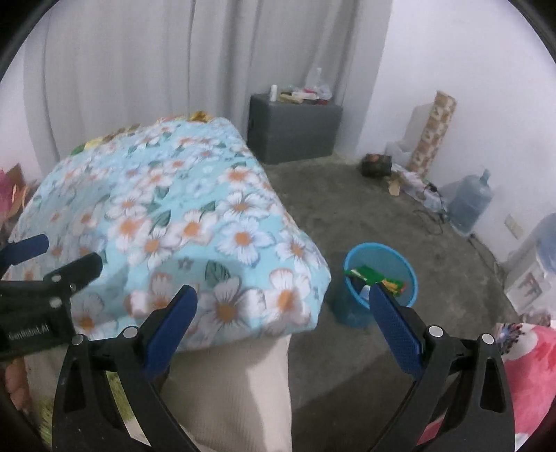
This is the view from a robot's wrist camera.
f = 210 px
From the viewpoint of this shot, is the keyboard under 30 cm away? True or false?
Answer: The camera can't see the keyboard from here.
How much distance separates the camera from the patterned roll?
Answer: 119.5 cm
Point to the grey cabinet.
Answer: (x=294, y=128)
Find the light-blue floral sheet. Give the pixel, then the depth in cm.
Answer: (x=166, y=222), 24.6 cm
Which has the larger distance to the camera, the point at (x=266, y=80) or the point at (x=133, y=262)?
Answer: the point at (x=266, y=80)
